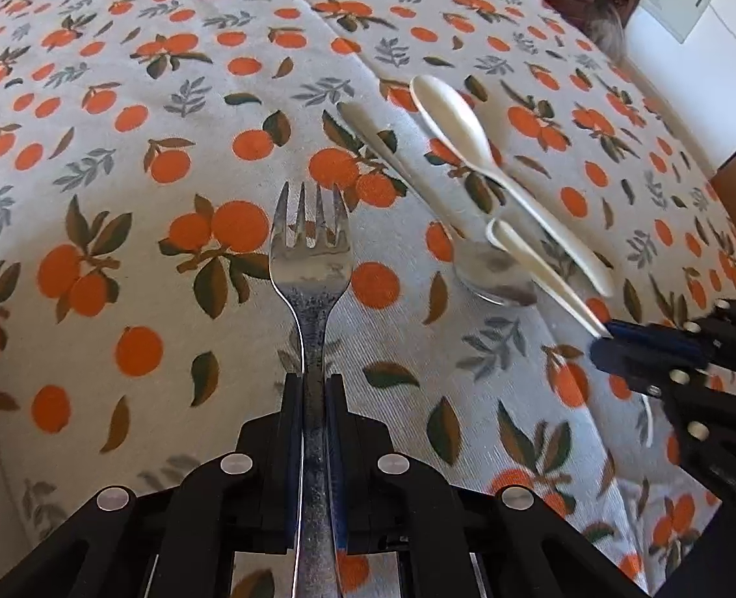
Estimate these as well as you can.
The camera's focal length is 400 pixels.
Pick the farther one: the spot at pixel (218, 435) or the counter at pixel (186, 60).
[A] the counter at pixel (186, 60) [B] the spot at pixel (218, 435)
A
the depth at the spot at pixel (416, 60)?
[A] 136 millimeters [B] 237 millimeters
B
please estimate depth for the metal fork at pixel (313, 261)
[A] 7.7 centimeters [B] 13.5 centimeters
B
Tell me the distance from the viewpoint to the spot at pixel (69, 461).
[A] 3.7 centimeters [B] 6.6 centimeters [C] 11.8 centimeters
C
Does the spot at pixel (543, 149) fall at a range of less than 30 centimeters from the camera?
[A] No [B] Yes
B
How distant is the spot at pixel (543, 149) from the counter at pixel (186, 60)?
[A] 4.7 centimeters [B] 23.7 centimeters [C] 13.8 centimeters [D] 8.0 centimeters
B
